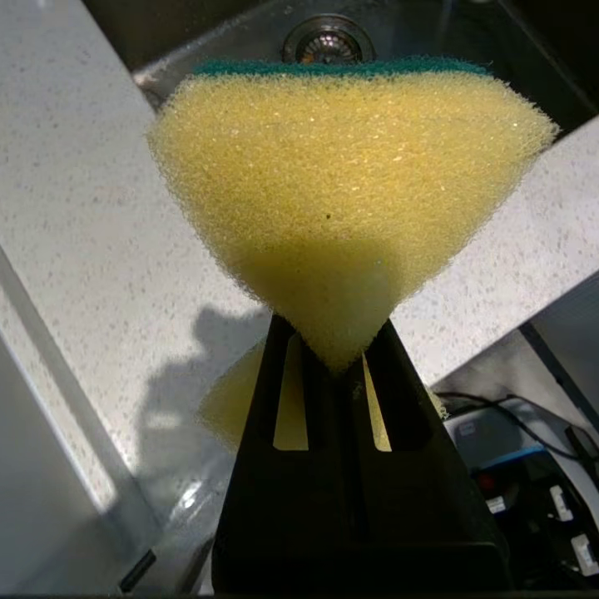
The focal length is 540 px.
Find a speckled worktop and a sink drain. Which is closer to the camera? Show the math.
Speckled worktop: at (23, 182), depth ~ 40.7 cm
Sink drain: at (328, 40), depth ~ 69.1 cm
Comparison: 40.7 < 69.1
Closer: speckled worktop
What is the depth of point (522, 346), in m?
1.258
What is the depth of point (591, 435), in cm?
117.6
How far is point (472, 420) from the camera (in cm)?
100.0
